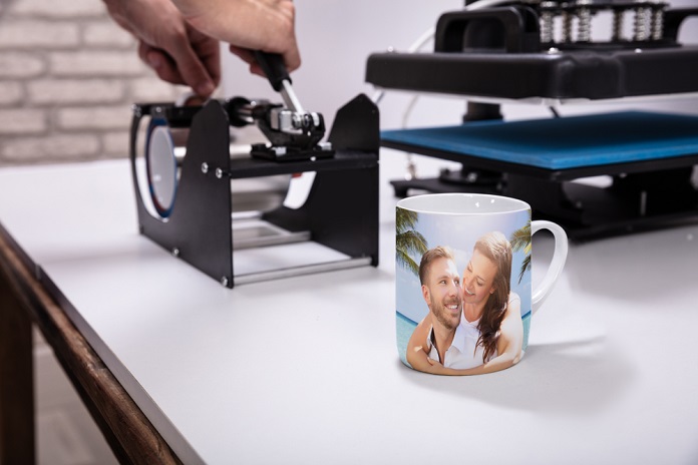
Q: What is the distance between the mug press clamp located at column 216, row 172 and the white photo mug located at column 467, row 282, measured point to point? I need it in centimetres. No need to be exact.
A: 28
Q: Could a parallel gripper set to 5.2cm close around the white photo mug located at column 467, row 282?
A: No.
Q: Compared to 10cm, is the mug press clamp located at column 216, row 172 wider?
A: Yes.
